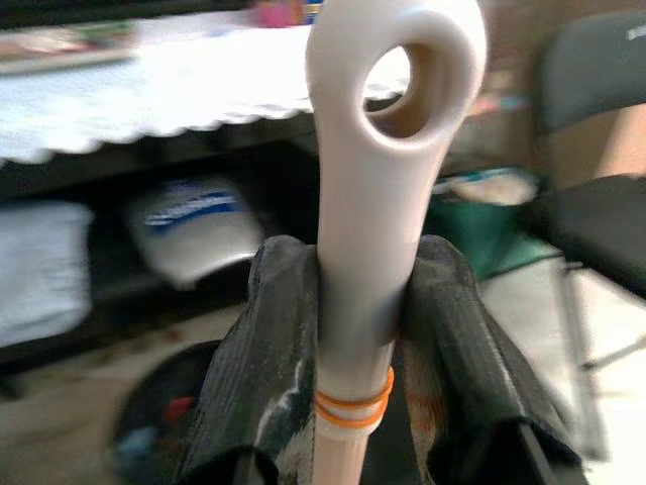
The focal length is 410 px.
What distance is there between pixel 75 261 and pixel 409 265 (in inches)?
26.20

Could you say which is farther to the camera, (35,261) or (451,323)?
(35,261)

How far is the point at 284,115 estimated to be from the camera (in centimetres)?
62.5

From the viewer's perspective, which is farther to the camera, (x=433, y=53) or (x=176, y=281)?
(x=176, y=281)

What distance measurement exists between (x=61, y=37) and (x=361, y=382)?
2.034 feet

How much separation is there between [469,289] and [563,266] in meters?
0.845

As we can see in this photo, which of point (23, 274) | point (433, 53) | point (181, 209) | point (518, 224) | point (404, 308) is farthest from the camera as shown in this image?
point (518, 224)

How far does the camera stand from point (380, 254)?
0.253 ft

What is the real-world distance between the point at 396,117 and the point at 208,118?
564 millimetres

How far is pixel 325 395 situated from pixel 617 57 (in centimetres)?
100.0

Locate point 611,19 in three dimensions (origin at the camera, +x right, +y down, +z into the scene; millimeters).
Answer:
(568, -432, 813)

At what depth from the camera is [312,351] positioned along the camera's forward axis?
6.5 cm

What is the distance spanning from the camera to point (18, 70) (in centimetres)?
48.5

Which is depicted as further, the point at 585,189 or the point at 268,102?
the point at 585,189

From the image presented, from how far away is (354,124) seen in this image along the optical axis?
6.4 cm

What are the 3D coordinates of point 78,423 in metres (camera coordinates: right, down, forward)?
(-0.558, 0.421, 0.919)

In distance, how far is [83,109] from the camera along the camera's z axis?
0.523 m

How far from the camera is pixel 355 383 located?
0.099m

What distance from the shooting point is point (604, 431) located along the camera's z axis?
2.825 ft

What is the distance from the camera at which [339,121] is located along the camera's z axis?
0.064 m

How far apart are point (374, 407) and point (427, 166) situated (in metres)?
0.066

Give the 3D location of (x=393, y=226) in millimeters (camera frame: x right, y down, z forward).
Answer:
(12, -2, 74)

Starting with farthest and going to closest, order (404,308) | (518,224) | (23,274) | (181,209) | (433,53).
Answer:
(518,224) → (181,209) → (23,274) → (404,308) → (433,53)
